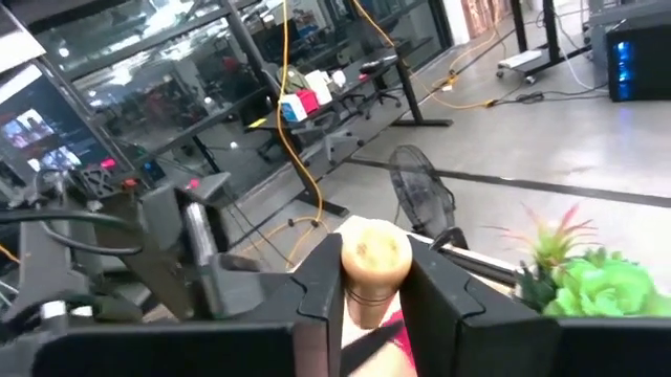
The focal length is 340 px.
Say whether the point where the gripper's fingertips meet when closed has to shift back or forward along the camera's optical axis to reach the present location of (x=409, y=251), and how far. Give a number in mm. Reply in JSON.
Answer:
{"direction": "back", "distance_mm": 21}

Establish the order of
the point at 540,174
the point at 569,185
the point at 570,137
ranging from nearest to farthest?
the point at 569,185 < the point at 540,174 < the point at 570,137

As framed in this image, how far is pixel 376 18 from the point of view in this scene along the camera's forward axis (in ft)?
15.602

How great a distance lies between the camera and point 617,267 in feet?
1.050

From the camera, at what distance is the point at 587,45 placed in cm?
321.7

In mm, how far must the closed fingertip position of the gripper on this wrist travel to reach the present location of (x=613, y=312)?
312

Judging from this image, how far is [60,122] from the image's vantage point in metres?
1.002

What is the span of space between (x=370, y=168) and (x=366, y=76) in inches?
33.64

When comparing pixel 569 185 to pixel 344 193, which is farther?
pixel 344 193

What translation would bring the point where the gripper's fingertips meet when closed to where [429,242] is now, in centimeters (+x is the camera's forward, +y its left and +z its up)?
(57.8, -16.5, -8.9)

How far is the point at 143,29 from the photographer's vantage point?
3.659 metres

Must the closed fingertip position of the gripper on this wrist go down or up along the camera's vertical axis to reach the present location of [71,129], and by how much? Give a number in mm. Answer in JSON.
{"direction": "up", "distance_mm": 197}

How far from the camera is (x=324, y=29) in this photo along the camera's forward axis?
431.2 cm

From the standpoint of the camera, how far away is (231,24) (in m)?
3.815

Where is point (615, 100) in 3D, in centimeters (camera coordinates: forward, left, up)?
(252.9, -205.5, 66.9)

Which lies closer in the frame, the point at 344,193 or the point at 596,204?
the point at 596,204

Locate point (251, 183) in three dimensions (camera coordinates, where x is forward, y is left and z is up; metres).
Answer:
(4.023, 1.076, 0.061)

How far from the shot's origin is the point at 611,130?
7.481 feet

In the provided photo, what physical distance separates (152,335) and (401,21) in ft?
18.273

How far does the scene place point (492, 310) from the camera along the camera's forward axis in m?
0.060

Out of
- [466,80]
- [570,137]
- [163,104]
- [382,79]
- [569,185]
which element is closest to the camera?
[569,185]

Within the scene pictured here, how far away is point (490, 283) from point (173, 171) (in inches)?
156.39

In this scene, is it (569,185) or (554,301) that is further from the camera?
(569,185)

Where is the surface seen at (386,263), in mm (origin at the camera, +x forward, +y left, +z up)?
(80, -10, -18)

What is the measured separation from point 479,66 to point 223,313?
4827 mm

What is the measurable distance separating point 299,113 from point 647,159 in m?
2.170

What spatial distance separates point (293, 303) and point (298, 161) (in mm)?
2645
